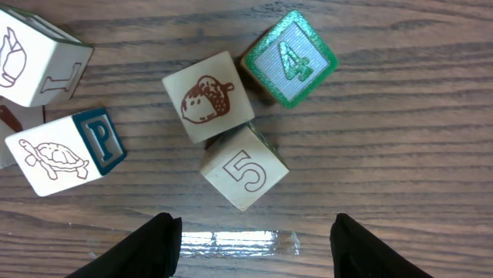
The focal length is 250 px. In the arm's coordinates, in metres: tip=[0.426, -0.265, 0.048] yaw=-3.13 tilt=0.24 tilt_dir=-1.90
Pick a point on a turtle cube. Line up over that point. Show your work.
Turtle cube: at (67, 151)
Going straight down, the gripper lands at: (241, 199)
Error right in the image ≈ -0.075 m
Error up in the image ≈ 0.025 m
Image right, in the arm's axes = (cos(yaw), sin(yaw)) = (cos(-3.13), sin(-3.13)) = (-1.000, -0.012)
Image up, in the arm's axes = (-sin(yaw), cos(yaw)) = (0.012, -1.000)
Move = error right × image right + error up × image up = -0.075 × (-1.000, -0.012) + 0.025 × (0.012, -1.000) = (0.075, -0.024) m
Goal = tip + move = (0.426, -0.265) + (0.075, -0.024) = (0.501, -0.289) m
Distance to move = √(0.075² + (-0.024)²) = 0.079 m
Lined up before the move (within 0.02 m)? 0.079 ≥ 0.02, so no
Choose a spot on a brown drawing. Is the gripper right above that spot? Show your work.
Brown drawing: at (206, 100)
Going straight down, the gripper lands at: (241, 199)
Error right in the image ≈ -0.014 m
Error up in the image ≈ 0.047 m
Image right, in the arm's axes = (cos(yaw), sin(yaw)) = (cos(-3.13), sin(-3.13)) = (-1.000, -0.012)
Image up, in the arm's axes = (-sin(yaw), cos(yaw)) = (0.012, -1.000)
Move = error right × image right + error up × image up = -0.014 × (-1.000, -0.012) + 0.047 × (0.012, -1.000) = (0.015, -0.047) m
Goal = tip + move = (0.426, -0.265) + (0.015, -0.047) = (0.441, -0.312) m
Distance to move = √(0.015² + (-0.047)²) = 0.049 m
Lined up (within 0.02 m)? 0.049 ≥ 0.02, so no
